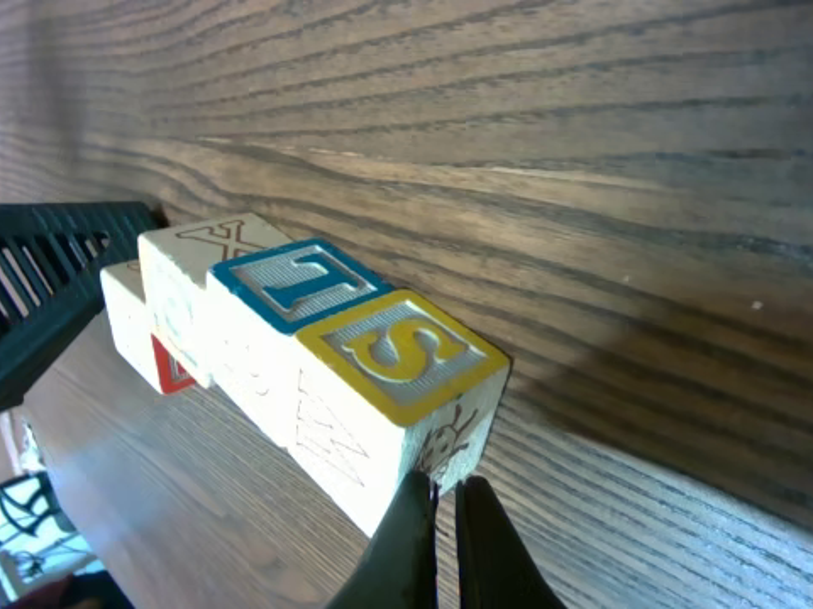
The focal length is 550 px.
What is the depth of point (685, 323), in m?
0.082
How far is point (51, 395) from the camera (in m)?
0.439
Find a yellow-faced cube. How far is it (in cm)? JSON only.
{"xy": [403, 374], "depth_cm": 9.7}
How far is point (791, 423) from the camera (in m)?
0.077
